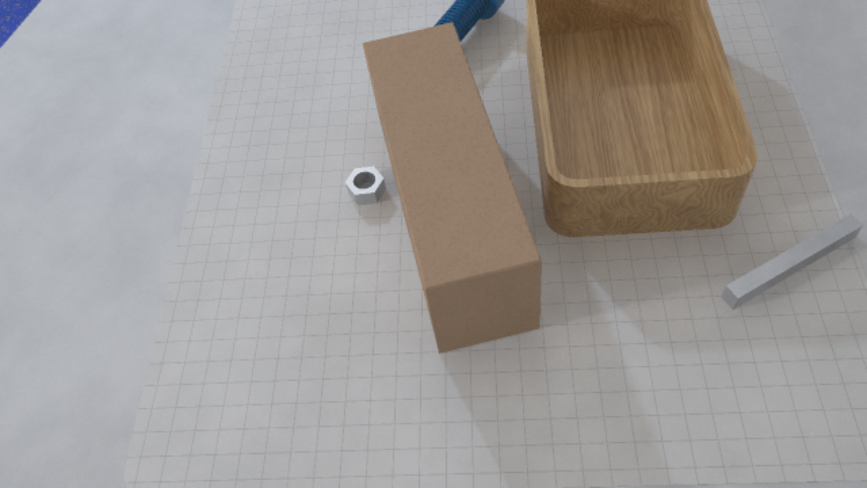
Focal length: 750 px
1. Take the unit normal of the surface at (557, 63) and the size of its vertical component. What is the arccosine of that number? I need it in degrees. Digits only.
0
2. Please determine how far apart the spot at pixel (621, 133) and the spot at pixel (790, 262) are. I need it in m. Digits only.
0.120
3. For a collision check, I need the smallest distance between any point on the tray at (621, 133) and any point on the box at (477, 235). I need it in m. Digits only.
0.023
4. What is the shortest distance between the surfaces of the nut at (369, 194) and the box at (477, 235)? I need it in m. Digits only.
0.006
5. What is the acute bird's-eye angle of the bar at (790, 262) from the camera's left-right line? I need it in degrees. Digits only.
29
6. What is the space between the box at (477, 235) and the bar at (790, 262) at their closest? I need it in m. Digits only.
0.092
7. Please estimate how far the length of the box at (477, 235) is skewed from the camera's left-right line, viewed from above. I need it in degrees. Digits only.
77
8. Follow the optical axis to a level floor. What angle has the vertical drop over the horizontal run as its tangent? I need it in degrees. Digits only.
55
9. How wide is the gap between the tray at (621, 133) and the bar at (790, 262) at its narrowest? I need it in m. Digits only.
0.032
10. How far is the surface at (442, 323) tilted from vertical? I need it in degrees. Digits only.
0
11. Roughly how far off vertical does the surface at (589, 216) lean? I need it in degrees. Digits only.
0
